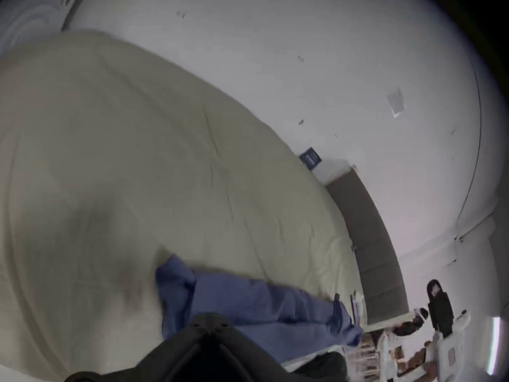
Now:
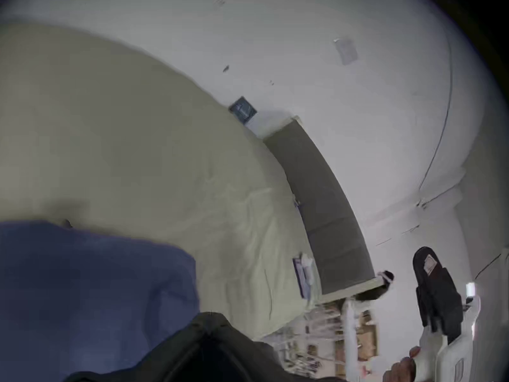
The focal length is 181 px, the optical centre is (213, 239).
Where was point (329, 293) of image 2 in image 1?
[373, 324]
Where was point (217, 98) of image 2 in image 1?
[292, 148]
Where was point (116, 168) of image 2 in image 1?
[284, 241]
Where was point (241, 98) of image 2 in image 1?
[310, 148]
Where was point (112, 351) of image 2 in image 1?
[301, 345]
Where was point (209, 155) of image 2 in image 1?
[309, 219]
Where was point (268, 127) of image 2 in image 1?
[330, 174]
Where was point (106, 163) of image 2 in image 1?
[280, 237]
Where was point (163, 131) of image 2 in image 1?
[289, 204]
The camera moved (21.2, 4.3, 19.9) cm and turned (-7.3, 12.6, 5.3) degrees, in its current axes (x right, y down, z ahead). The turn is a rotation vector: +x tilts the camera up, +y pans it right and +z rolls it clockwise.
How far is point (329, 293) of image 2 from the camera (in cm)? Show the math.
Match in image 1: (373, 324)
Lens distortion: too large to triangulate
Depth by eye ≈ 72.5 cm
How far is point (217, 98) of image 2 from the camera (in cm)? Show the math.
Match in image 1: (292, 148)
Lens distortion: too large to triangulate
Depth by eye ≈ 90.1 cm
